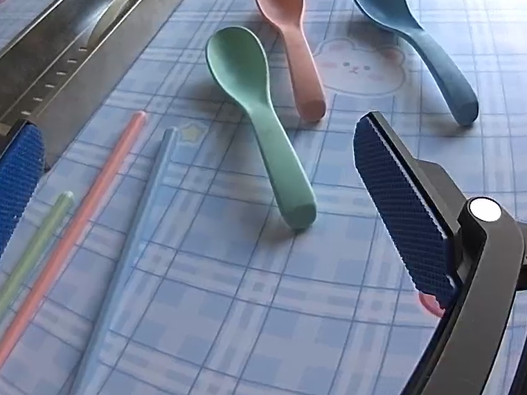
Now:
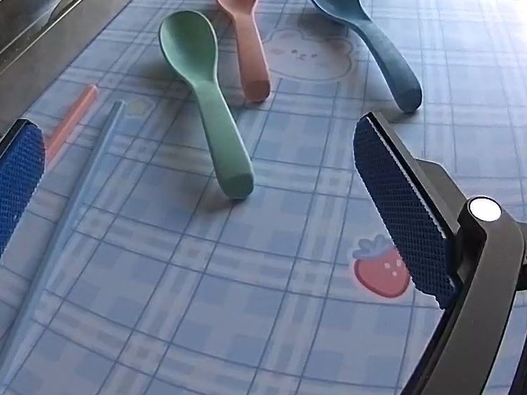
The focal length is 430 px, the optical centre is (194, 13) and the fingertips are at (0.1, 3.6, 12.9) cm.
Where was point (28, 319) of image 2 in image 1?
[93, 360]
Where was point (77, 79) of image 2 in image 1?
[125, 104]
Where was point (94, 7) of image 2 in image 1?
[135, 25]
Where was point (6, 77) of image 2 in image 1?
[50, 108]
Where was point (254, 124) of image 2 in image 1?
[312, 146]
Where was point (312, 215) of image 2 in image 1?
[377, 241]
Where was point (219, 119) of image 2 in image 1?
[276, 143]
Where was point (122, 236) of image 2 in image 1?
[185, 272]
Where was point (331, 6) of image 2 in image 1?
[380, 14]
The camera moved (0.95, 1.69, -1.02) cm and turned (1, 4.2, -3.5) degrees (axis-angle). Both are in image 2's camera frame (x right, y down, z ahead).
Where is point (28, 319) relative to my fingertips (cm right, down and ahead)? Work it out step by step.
Same point in image 1: (93, 360)
Lens distortion: too large to triangulate
Depth by eye ≈ 13.8 cm
Right of the camera ≈ -7.1 cm
Down from the camera ≈ 13.1 cm
From the fingertips = (right, down, depth) - fingertips = (-7.1, 13.1, 13.8) - (0.1, 3.6, 12.9) = (-7.2, 9.5, 0.9) cm
Between the fingers? no
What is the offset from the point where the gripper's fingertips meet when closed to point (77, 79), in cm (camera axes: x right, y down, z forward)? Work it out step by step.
Same point in image 1: (125, 104)
Lens distortion: small
With the camera's turn undone = (125, 104) rotated by (-1, -4.2, 3.5) degrees = (86, 108)
Disparity in y = 108 - 79 = 29 px
Pixels from centre = 108 - 13 = 95 px
Depth = (focal length * move down - pixels from centre * move ahead) / disparity = (430 * 1.69 - 95 * (-1.02)) / 29 = (726.7 - (-96.9)) / 29 = 823.6 / 29 = 28.4 cm
Right of the camera ≈ -8.0 cm
Down from the camera ≈ 4.6 cm
From the fingertips = (right, down, depth) - fingertips = (-8.0, 4.6, 28.4) - (0.1, 3.6, 12.9) = (-8.1, 1.0, 15.5) cm
Between the fingers? no
